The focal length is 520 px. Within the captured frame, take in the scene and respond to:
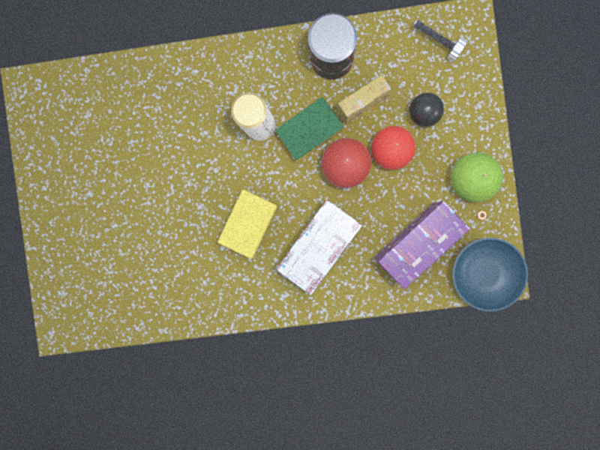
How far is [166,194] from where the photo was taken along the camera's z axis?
0.908 metres

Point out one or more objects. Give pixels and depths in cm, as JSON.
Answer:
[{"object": "box", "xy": [319, 247], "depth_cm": 82.7}, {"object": "ball", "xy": [426, 109], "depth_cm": 82.5}, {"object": "sponge", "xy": [310, 129], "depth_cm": 85.5}]

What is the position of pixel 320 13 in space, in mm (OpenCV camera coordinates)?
(70, -719, 1754)

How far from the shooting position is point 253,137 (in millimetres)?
866

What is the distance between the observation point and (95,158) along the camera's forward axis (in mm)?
914

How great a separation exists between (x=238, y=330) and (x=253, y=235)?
174mm

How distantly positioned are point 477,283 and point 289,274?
0.322 m

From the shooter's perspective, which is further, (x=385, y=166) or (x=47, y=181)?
(x=47, y=181)

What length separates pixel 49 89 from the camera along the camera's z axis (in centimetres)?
91.6

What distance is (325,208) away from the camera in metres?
0.826

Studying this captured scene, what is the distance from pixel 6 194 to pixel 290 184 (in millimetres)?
1382

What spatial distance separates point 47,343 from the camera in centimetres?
92.4

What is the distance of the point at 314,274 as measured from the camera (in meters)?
0.829

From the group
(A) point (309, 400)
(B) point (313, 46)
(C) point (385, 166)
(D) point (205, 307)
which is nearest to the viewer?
(B) point (313, 46)

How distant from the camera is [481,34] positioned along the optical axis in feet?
2.865

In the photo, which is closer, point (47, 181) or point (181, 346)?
point (47, 181)

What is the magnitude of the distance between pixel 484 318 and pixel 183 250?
1.205 meters

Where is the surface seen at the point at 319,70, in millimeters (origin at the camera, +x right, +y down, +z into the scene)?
(32, -254, 853)
